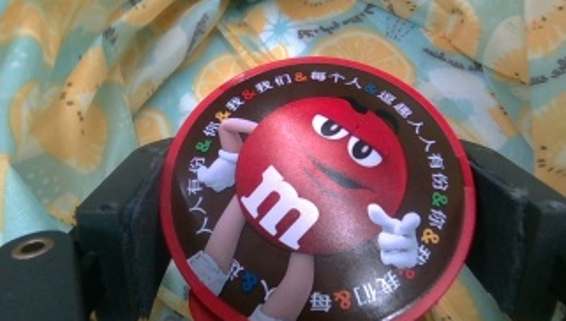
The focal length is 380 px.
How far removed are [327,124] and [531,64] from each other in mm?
97

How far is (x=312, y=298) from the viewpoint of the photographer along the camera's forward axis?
0.071m

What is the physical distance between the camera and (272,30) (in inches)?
7.83

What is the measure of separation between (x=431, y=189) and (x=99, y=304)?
6.8 cm

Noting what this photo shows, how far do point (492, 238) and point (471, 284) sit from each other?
0.215 feet

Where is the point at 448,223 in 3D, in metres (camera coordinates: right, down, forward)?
(0.033, 0.013, 0.077)

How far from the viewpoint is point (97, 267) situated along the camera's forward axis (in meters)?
0.069

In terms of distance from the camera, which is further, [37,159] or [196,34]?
[196,34]

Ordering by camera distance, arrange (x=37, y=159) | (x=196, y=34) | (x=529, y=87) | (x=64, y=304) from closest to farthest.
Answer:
(x=64, y=304)
(x=37, y=159)
(x=529, y=87)
(x=196, y=34)

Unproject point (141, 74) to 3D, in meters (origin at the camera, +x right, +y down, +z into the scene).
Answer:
(-0.066, -0.040, 0.178)

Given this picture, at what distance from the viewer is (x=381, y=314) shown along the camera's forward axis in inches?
2.75

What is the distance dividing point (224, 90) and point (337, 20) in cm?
12.4

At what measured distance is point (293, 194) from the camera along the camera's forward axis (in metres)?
0.079

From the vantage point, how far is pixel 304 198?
0.256 feet

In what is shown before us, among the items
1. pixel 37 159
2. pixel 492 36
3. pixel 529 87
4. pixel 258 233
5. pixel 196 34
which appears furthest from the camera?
pixel 196 34

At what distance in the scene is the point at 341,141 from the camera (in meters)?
0.084

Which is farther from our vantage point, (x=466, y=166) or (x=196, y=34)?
(x=196, y=34)

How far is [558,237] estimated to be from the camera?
0.067 meters

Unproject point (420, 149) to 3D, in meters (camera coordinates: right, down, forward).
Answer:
(0.030, -0.003, 0.083)

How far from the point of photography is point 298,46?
0.627ft

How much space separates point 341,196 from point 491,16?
4.87 inches

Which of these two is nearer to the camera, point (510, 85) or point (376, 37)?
point (510, 85)

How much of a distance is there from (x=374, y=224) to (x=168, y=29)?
0.149 meters
